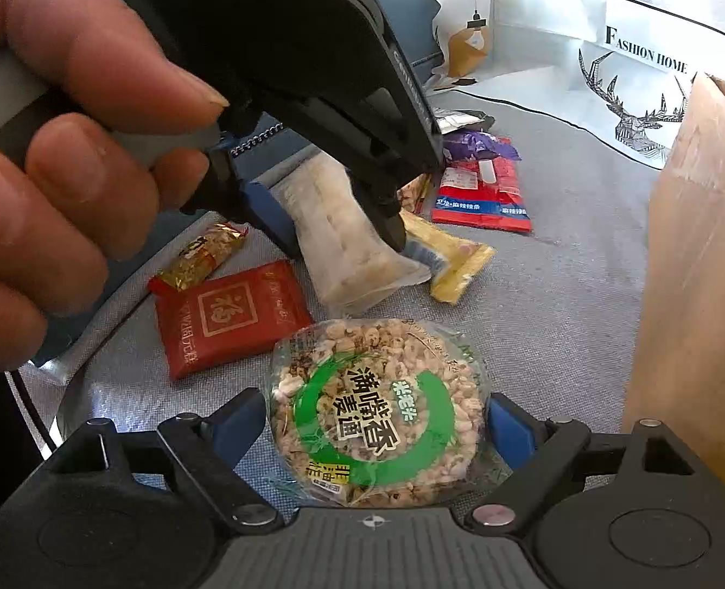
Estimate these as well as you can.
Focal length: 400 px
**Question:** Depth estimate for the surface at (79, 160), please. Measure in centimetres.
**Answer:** ~6.7 centimeters

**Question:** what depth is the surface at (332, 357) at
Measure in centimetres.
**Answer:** ~12.9 centimeters

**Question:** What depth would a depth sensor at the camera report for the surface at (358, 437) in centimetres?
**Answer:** ~11.3 centimeters

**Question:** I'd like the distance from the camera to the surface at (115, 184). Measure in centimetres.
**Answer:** ~7.8 centimeters

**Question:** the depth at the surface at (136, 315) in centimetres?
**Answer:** ~21.6 centimeters

